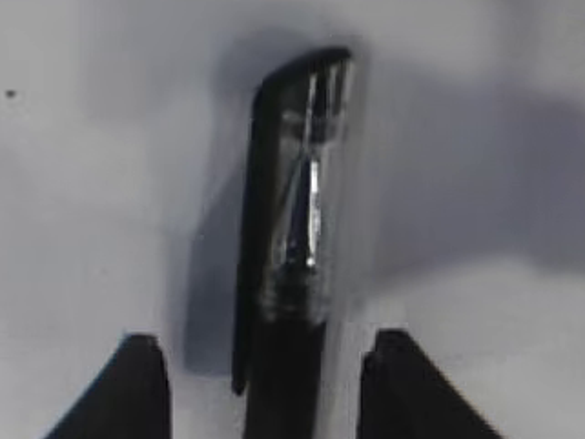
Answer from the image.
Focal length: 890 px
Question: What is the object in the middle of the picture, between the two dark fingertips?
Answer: A capped pen

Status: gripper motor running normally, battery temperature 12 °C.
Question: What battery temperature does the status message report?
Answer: The battery temperature is reported as 12 °C.

Question: How far from the surface at (x=569, y=46) is the surface at (x=246, y=270)? Measure in cm. A rough figure will do. Tell me briefly.
Answer: Just about 5 cm.

Question: What is the distance between the surface at (x=261, y=35) and the pen near (x=292, y=261), measured point to point? Measure in cm. A rough figure will do. Tell me briefly.
Answer: Looks like 3 cm.

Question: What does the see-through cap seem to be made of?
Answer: Clear plastic

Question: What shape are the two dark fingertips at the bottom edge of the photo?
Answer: They are blocky, with slanted outer edges that narrow towards the top.

